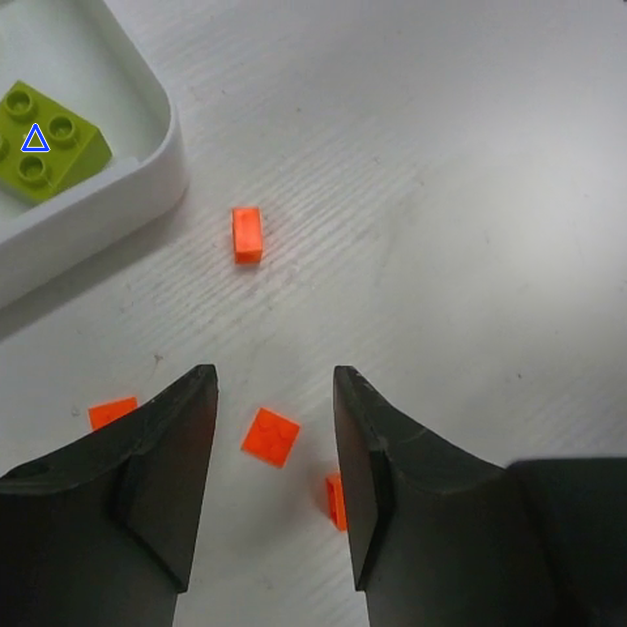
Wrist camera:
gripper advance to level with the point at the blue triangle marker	68 mm.
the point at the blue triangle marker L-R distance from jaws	80 mm to the left.
